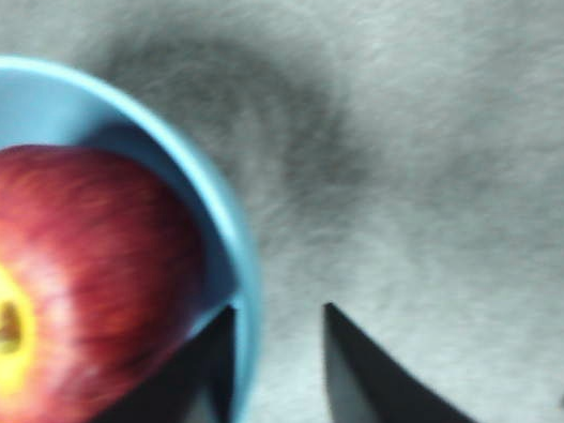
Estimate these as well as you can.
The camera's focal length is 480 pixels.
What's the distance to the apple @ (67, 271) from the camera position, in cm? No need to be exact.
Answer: 10cm
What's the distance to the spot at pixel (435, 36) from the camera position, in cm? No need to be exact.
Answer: 14cm
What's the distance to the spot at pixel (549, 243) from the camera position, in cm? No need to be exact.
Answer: 14cm
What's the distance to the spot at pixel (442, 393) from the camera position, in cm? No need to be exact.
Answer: 15cm
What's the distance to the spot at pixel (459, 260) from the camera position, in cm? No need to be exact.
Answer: 14cm
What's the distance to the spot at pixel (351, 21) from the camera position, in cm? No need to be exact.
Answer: 14cm
